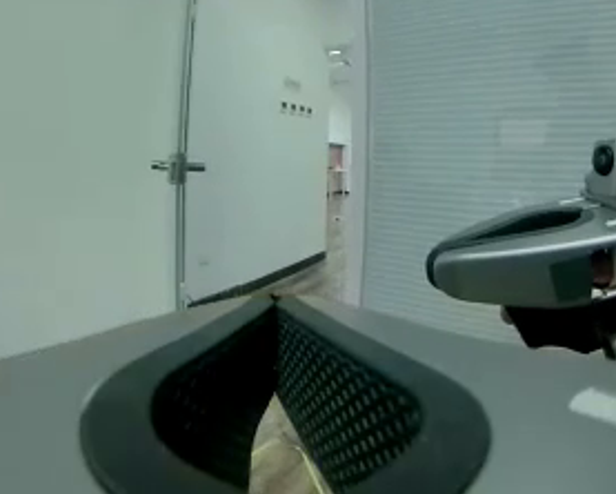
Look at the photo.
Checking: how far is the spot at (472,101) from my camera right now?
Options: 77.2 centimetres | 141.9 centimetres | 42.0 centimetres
77.2 centimetres
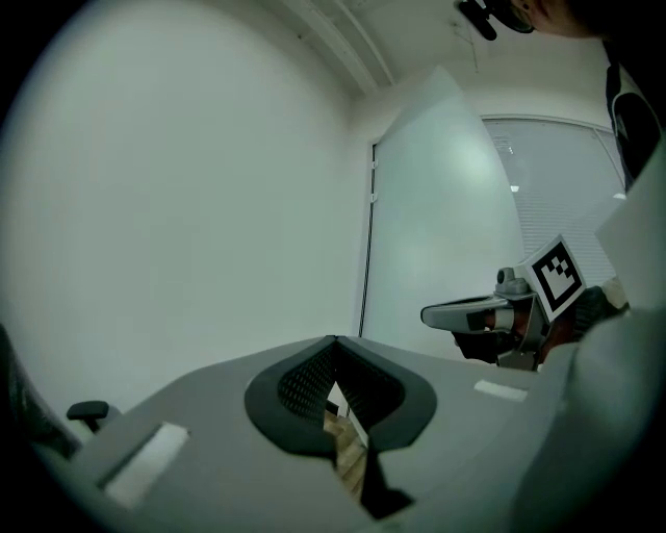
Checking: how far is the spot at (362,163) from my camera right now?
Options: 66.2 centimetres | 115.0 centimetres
115.0 centimetres
